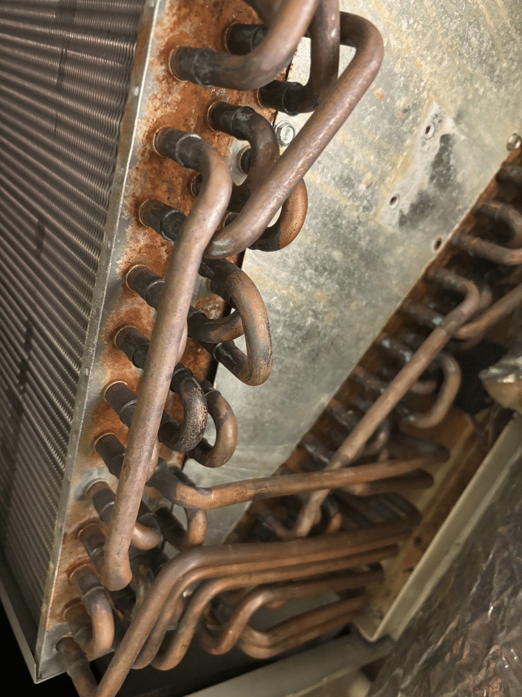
Judging by the image, how wide do you think the bent copper tubing at (164, 337) is? Measure in centimeters. 1.1 centimeters.
